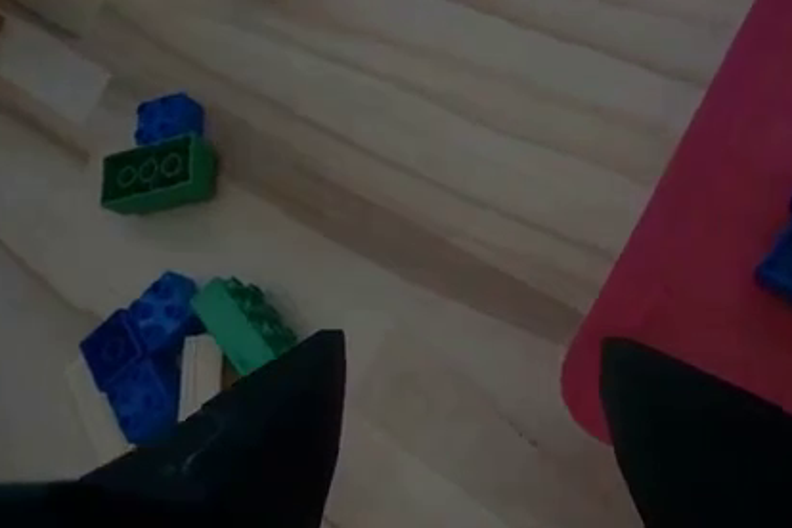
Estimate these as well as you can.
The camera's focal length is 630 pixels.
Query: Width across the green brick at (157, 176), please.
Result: approx. 3.8 centimeters
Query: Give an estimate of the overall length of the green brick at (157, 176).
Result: approx. 7.1 centimeters
